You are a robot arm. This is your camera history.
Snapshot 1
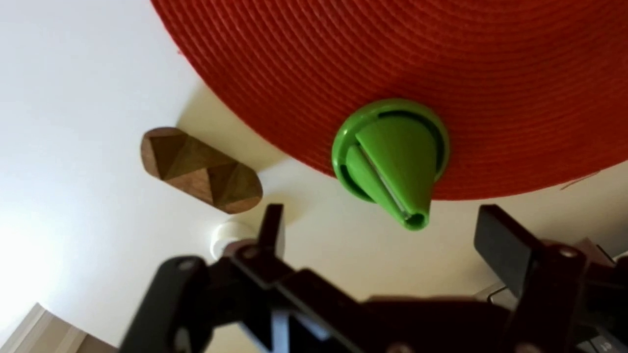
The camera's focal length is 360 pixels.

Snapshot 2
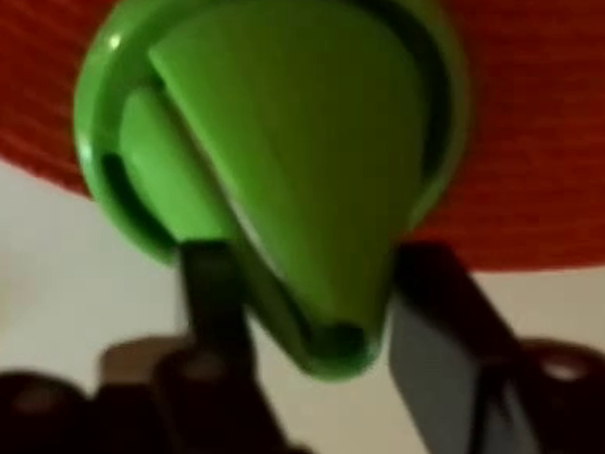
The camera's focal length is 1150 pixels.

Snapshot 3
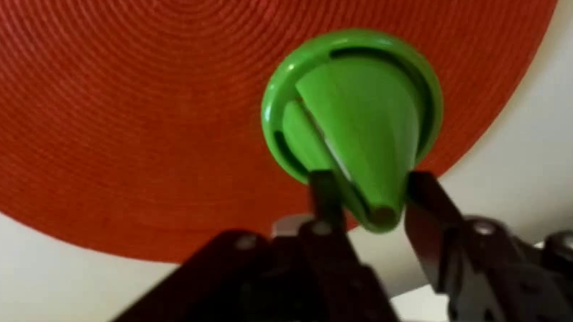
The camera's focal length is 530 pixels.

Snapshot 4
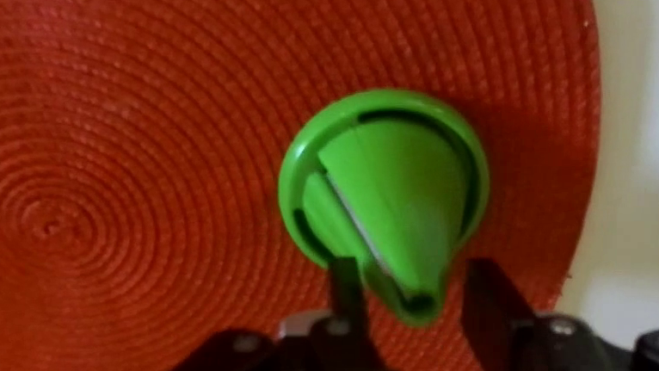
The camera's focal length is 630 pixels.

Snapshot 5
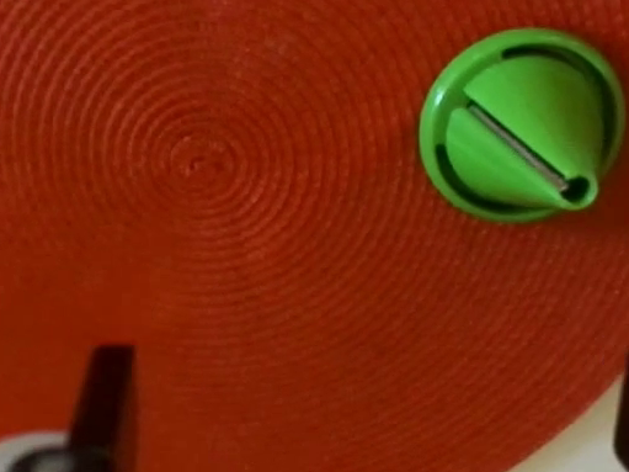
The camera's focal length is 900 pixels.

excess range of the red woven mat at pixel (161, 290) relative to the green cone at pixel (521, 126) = 6.7 cm.
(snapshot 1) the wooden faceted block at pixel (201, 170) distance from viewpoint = 20.8 cm.
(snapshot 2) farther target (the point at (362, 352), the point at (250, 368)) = The point at (362, 352).
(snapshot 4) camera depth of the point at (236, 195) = 22.3 cm.
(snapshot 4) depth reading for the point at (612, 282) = 25.4 cm.
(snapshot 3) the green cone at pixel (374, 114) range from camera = 17.4 cm.
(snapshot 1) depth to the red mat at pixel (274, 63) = 19.8 cm.
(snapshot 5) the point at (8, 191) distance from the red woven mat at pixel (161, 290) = 7.3 cm.
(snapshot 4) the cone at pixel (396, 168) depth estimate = 19.1 cm.
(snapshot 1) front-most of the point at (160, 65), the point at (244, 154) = The point at (160, 65).
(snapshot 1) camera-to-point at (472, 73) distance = 20.3 cm.
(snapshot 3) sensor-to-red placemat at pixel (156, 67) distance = 28.3 cm.
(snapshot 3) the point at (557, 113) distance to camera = 31.9 cm.
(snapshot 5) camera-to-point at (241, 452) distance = 39.8 cm.
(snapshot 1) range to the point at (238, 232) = 25.3 cm.
